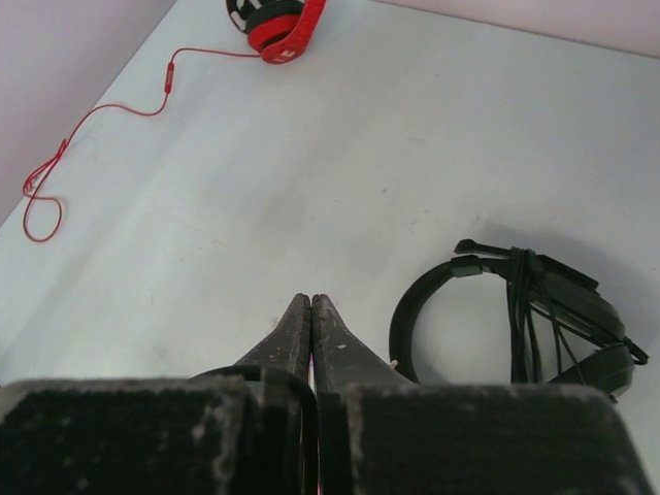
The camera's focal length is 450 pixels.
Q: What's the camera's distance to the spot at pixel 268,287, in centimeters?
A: 49.6 cm
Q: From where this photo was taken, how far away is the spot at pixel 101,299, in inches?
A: 22.1 in
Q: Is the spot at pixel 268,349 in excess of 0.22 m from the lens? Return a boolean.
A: False
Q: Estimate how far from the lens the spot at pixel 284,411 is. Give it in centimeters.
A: 4.3 cm
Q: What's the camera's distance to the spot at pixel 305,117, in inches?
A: 22.4 in
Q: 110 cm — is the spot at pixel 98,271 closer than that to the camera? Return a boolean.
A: True
